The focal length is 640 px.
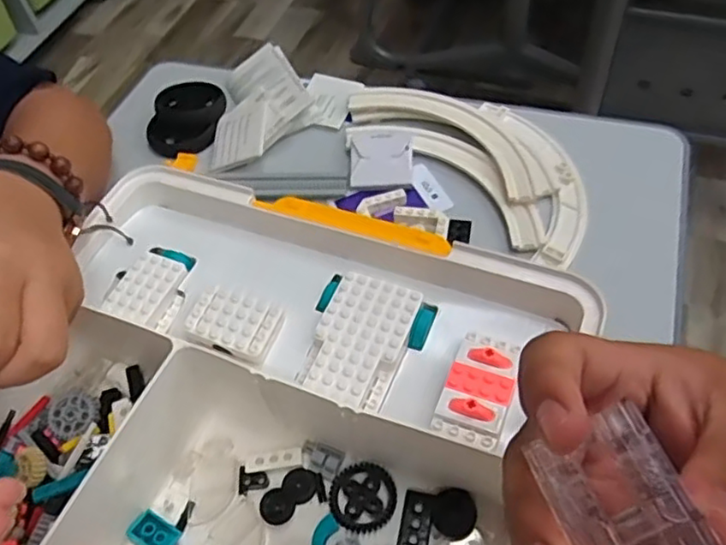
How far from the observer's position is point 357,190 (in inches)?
19.47

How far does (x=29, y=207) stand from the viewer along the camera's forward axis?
0.311m

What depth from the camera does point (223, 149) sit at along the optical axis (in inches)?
20.68

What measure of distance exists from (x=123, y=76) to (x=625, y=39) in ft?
4.422

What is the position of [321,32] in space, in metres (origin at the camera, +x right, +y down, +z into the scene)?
(-0.116, -0.670, 1.787)

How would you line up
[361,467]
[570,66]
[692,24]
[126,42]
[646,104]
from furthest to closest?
[126,42] > [570,66] > [646,104] > [692,24] > [361,467]

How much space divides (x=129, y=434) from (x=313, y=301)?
0.414 feet

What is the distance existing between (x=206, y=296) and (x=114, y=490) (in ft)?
0.376

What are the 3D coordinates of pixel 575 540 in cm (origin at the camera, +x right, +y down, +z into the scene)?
(5.4, 6.8, 16.2)

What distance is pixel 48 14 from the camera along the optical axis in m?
1.617

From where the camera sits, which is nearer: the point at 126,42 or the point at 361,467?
the point at 361,467

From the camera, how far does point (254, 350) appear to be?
0.338 meters

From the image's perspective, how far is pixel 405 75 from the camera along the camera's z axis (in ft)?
5.052

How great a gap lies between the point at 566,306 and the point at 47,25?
1689 mm

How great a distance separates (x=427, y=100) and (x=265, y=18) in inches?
52.83

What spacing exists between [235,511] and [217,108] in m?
0.339

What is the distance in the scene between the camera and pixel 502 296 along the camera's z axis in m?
0.353

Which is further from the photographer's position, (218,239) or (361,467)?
(218,239)

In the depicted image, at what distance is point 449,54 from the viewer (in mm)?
1407

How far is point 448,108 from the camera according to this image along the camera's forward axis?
523mm

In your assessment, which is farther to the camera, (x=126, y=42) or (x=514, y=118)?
(x=126, y=42)

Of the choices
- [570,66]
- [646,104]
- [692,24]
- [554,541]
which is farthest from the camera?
[570,66]

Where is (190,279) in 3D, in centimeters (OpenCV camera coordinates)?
(-10.1, 0.4, 37.6)
